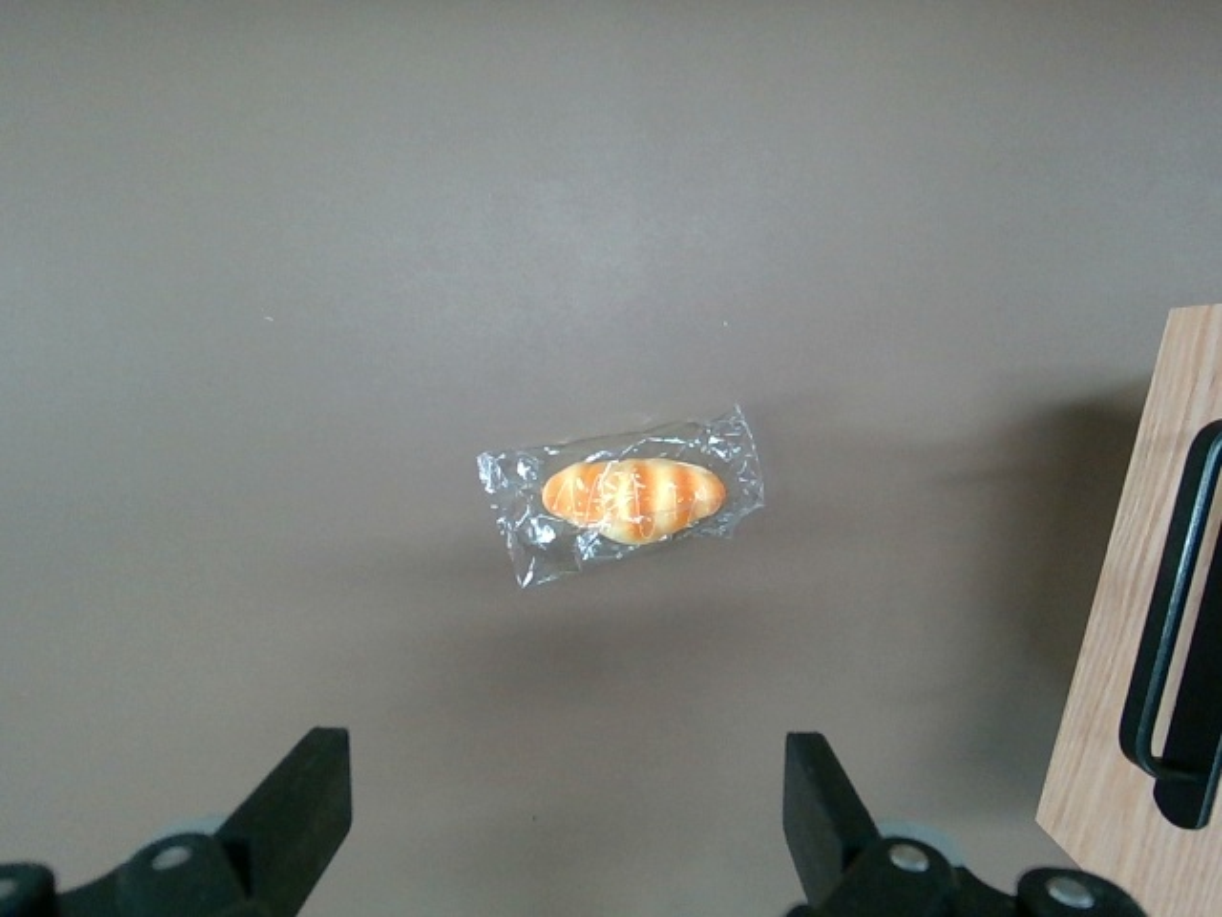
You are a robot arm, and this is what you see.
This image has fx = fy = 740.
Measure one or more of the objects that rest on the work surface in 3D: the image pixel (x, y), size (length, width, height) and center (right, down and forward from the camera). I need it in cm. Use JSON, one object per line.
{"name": "plastic wrapped bread", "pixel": [566, 509], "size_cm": [19.8, 9.8, 2.9], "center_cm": [1.2, 2.6, 53.7]}

